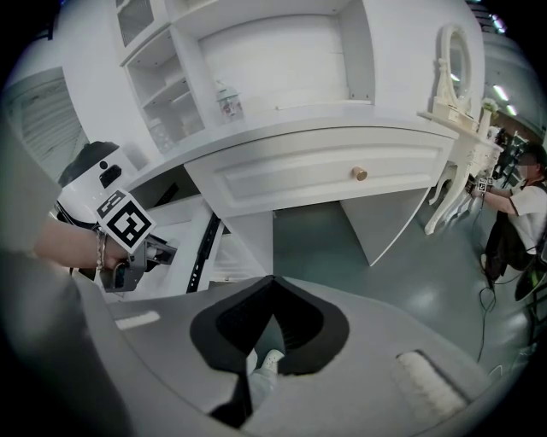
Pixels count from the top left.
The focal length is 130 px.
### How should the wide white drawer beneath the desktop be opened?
It should be pulled gently and straight outward by its knob.

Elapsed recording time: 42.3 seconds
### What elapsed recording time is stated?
The stated elapsed recording time is 42.3 seconds.

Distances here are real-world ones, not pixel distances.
### Between pixel (266, 183) and pixel (214, 179), what's the distance?
0.096 meters

### What's the camera depth reading for the knob at pixel (360, 173)?
0.187 meters

### What's the depth to pixel (370, 288)?
0.602 meters

### Find the real distance, not the image one, between the knob at pixel (360, 173) and pixel (351, 197).
0.077 meters

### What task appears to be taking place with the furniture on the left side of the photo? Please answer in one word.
Opening

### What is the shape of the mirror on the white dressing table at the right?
The mirror is oval.

